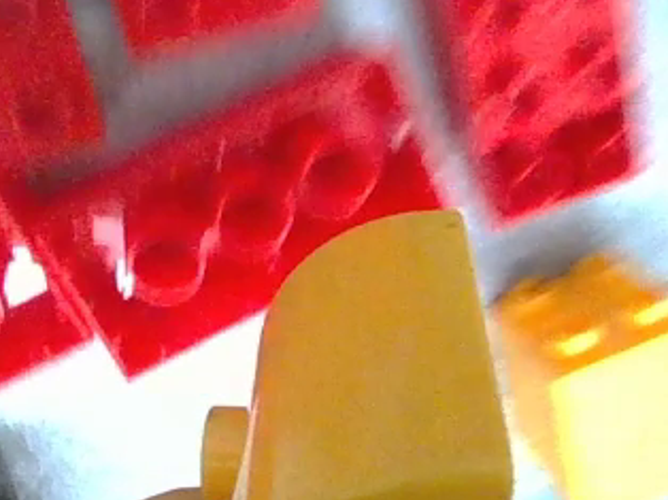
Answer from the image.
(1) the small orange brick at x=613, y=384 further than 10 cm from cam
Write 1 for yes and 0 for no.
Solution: 1
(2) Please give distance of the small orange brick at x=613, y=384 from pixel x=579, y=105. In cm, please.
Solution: Estimated: 5.2 cm.
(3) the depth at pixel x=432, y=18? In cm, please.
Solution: About 14.7 cm.
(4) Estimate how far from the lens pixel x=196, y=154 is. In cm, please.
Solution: Maybe 13.5 cm.
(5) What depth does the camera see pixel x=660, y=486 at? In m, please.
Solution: About 0.170 m from the camera.
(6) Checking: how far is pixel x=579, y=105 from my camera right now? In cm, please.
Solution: Approximately 14.8 cm.
